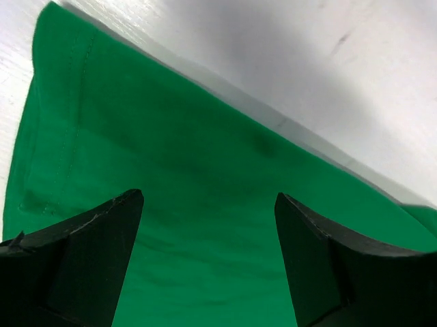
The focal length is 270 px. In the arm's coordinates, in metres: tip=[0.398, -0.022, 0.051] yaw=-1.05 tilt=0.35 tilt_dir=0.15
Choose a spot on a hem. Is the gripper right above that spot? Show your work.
Hem: pixel (62, 136)
Spot straight below the gripper: (203, 165)
Error right in the image ~ -0.083 m
Error up in the image ~ 0.024 m
Image right, in the arm's axes = (cos(yaw), sin(yaw)) = (cos(-1.05), sin(-1.05)) = (0.498, -0.867)
Image up, in the arm's axes = (-sin(yaw), cos(yaw)) = (0.867, 0.498)
Move = error right * image right + error up * image up = -0.083 * (0.498, -0.867) + 0.024 * (0.867, 0.498) = (-0.021, 0.084) m
New position = tip + move = (0.398, -0.022) + (-0.021, 0.084) = (0.377, 0.062) m
Length of the move = sqrt((-0.021)**2 + 0.084**2) = 0.087 m
Lined up (within 0.02 m)? 0.087 >= 0.02, so no
